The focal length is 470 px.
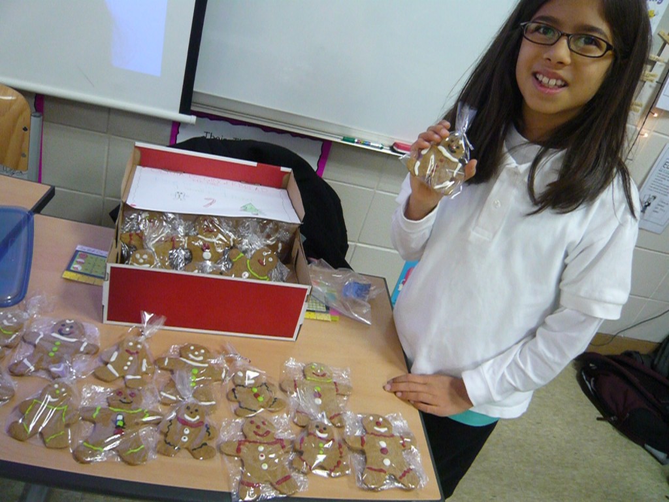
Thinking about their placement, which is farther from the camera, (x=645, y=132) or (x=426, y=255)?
(x=645, y=132)

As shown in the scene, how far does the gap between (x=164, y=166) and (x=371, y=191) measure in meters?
0.92

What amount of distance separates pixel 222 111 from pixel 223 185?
1.88ft

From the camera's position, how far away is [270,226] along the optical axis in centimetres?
110

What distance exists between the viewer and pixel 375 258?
2068 millimetres

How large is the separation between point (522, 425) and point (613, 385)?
1.86 feet

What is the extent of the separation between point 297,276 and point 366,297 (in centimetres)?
22

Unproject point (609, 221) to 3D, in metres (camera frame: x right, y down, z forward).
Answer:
(0.49, -0.05, 0.83)

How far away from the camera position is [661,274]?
242cm

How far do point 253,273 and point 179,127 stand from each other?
871 mm

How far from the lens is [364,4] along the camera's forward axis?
1.51 meters

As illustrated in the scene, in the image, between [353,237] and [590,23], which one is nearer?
[590,23]

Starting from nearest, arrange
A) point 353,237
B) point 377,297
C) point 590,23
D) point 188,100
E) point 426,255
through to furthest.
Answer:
point 590,23, point 426,255, point 377,297, point 188,100, point 353,237

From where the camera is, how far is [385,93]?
1.66 m

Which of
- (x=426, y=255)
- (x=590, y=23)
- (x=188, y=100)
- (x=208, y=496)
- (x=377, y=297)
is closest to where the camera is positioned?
(x=208, y=496)

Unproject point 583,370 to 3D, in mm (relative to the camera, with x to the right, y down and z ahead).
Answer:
(1330, 638, 2525)

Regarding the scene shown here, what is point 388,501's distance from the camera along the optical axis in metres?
0.73

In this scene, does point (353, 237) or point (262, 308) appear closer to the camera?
point (262, 308)

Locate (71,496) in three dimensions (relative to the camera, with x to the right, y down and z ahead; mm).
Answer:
(-798, 744, 1432)

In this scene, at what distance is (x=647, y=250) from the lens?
7.67 feet

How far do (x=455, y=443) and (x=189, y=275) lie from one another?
73 centimetres

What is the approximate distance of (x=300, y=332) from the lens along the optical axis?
3.33 feet

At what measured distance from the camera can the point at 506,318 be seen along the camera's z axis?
0.94 metres
